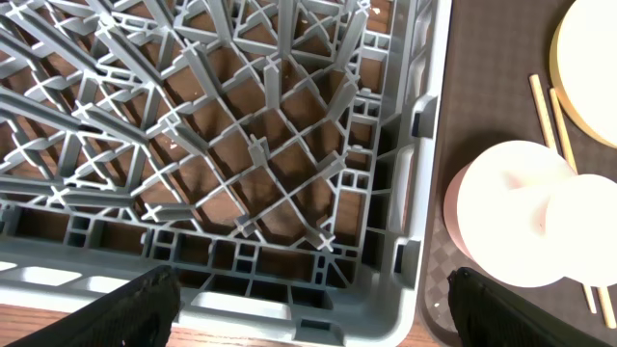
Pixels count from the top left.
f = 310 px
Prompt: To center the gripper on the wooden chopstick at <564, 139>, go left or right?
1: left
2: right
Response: 2

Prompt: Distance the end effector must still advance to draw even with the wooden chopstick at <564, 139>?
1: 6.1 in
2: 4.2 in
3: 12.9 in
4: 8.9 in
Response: 4

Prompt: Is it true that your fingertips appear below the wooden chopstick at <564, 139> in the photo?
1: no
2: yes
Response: 2

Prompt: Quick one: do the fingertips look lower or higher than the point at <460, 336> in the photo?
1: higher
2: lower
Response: 1

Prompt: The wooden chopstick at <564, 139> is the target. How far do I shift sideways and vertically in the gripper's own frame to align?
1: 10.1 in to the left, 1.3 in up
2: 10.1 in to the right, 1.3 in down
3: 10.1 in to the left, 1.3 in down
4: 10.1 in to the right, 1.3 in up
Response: 2

